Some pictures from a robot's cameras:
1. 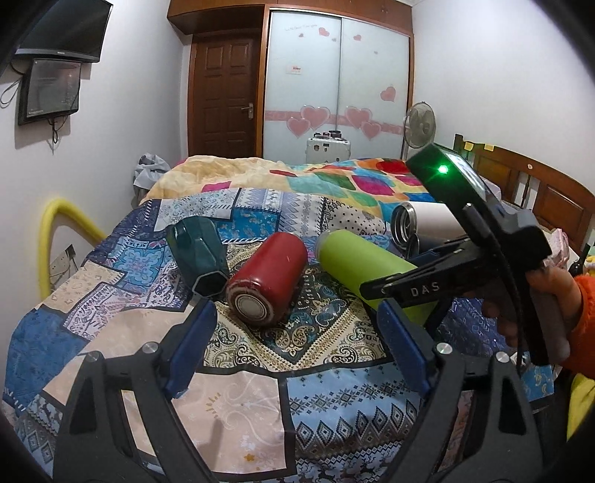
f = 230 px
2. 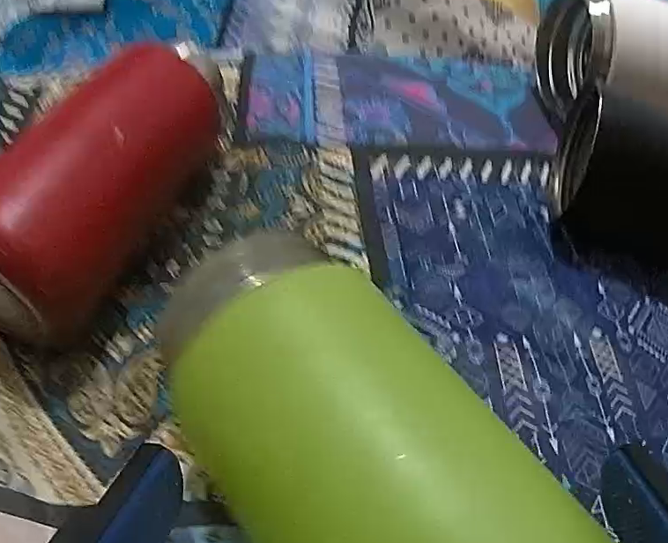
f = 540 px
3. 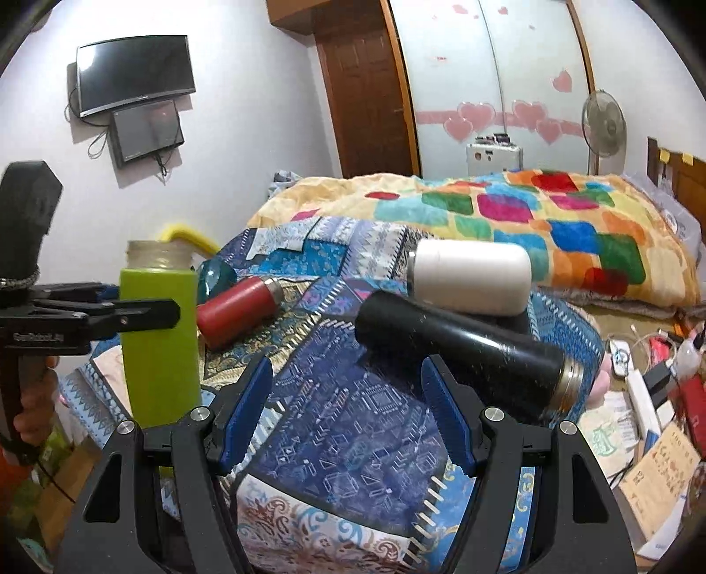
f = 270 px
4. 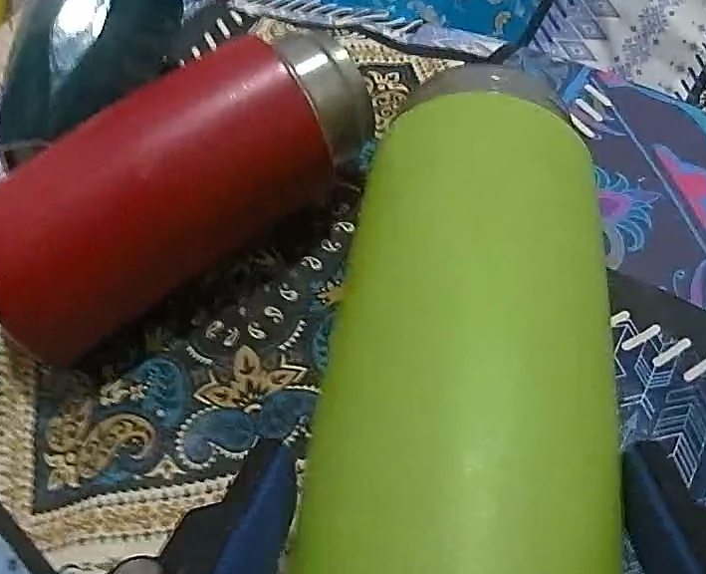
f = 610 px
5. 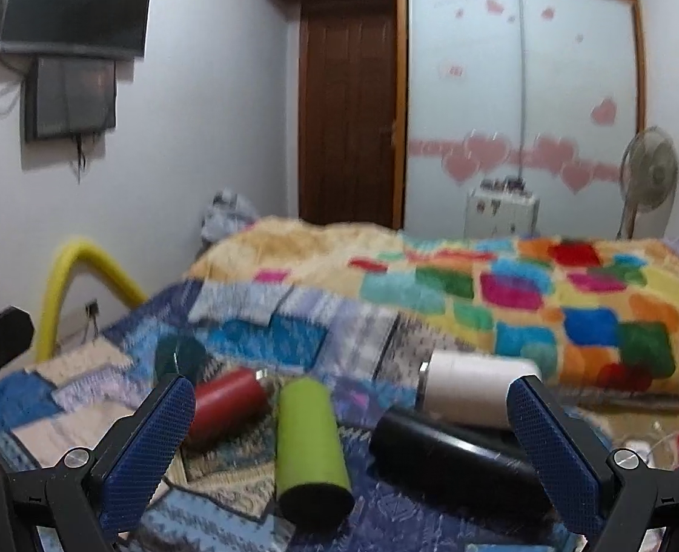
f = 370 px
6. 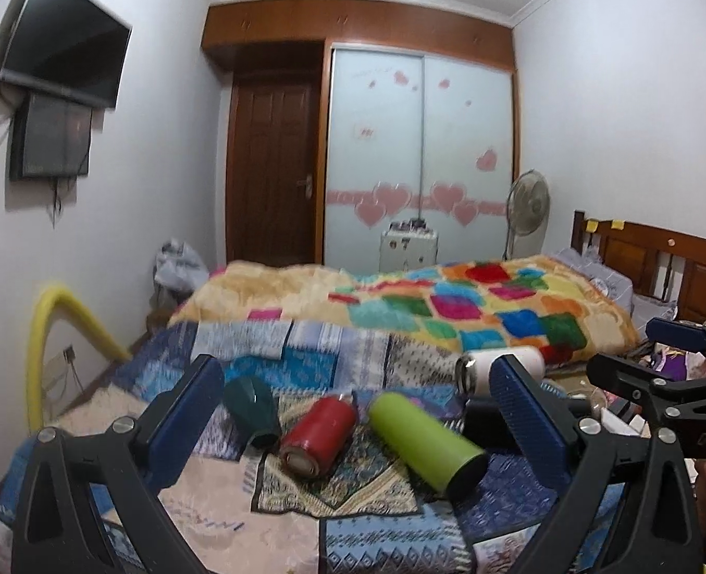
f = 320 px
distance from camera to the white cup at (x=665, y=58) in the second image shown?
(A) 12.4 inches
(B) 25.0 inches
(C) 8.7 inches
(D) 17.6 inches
(C)
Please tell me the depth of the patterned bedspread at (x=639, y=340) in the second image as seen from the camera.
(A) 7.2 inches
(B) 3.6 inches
(A)
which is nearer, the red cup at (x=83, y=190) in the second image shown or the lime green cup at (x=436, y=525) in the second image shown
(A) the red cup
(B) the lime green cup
(B)
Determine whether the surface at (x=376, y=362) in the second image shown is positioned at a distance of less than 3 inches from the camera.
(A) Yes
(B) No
(B)
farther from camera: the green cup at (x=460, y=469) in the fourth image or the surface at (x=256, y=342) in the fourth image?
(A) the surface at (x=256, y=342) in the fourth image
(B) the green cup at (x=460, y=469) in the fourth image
(A)
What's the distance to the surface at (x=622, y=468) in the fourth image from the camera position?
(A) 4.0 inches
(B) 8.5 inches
(A)
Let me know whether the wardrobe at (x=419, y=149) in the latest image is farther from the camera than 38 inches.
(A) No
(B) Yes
(B)
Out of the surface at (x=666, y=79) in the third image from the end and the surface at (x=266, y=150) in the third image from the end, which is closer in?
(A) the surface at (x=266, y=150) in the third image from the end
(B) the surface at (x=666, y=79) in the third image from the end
(A)
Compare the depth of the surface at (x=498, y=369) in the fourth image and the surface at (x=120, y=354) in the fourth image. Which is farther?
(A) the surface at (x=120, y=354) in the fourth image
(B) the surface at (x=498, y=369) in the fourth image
(A)
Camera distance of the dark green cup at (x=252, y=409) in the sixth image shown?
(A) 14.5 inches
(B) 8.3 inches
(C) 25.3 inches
(A)
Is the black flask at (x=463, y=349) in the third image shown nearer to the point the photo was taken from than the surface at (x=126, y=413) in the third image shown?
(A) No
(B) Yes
(B)
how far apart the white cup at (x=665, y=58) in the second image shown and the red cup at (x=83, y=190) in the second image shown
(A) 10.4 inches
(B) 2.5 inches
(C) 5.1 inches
(A)
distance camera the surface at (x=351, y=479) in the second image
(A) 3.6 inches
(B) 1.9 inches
(A)
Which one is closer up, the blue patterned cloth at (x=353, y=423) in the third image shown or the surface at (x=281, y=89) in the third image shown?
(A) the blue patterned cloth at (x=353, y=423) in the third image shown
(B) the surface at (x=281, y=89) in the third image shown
(A)
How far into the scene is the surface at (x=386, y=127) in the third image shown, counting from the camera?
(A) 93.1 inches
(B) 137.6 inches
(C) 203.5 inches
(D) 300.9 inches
(A)
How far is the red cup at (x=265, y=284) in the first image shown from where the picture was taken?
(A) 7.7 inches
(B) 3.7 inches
(A)
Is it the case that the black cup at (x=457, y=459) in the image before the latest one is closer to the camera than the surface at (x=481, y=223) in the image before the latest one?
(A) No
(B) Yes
(B)
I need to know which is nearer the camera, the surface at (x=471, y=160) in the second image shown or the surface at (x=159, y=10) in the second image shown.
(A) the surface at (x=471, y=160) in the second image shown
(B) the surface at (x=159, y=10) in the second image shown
(A)
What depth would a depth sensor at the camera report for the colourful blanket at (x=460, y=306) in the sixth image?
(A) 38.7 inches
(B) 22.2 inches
(A)
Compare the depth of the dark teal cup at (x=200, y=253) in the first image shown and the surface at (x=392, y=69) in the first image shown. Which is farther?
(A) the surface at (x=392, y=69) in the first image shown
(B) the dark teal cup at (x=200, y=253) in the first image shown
(A)
